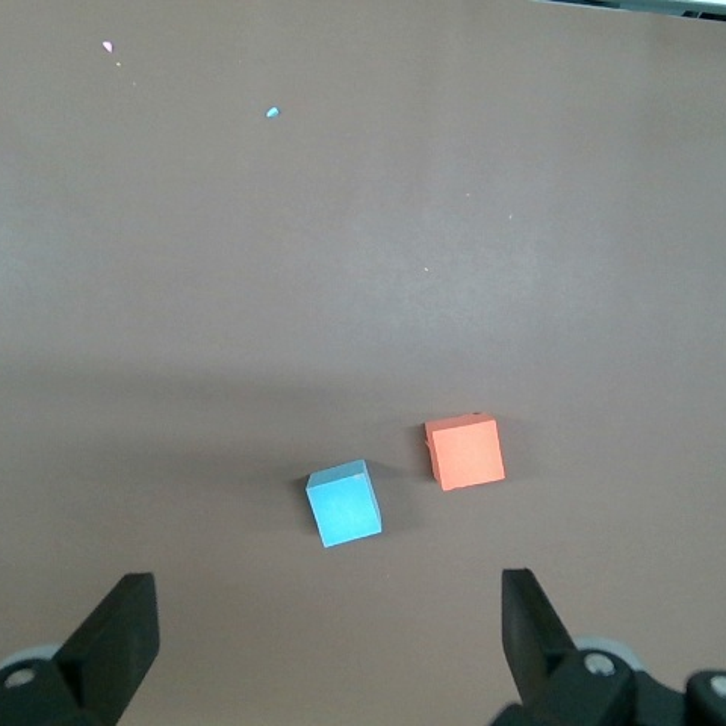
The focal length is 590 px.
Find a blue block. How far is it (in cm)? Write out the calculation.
Location: (341, 490)
Edges: (333, 468), (353, 538)
Span in pixels = sqrt((353 - 333)^2 + (538 - 468)^2) = 73 px
Real span: about 7.0 cm
Depth = focal length * real span / span in pixels = 590 * 7.0 / 73 = 56.6 cm
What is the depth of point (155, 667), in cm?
62.8
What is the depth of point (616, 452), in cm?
62.1
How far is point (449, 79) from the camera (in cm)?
59.0
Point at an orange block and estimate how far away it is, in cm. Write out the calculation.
Location: (465, 442)
Edges: (431, 457), (499, 444)
Span in pixels = sqrt((499 - 431)^2 + (457 - 444)^2) = 69 px
Real span: about 6.7 cm
Depth = focal length * real span / span in pixels = 590 * 6.7 / 69 = 57.3 cm
